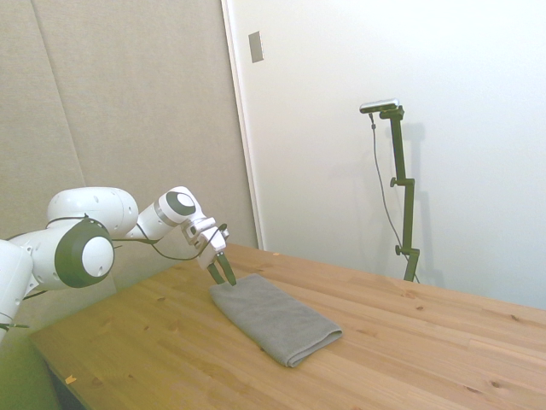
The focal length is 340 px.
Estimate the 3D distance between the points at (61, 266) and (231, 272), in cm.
48.7
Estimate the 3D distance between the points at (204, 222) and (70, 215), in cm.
38.9
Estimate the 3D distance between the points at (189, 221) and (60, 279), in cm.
47.3
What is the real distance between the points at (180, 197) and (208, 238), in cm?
14.2
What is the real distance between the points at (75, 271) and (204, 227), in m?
0.438
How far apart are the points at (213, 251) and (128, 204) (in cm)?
29.4
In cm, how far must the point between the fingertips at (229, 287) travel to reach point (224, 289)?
4.0
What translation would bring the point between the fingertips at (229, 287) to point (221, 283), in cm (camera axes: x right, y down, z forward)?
-3.1, -0.4, 3.7
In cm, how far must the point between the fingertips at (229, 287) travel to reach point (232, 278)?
5.1
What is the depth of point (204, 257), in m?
1.033
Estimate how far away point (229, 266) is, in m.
0.967
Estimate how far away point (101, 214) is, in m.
0.669
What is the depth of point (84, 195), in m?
0.655
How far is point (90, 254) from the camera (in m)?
0.562
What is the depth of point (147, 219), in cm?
94.6
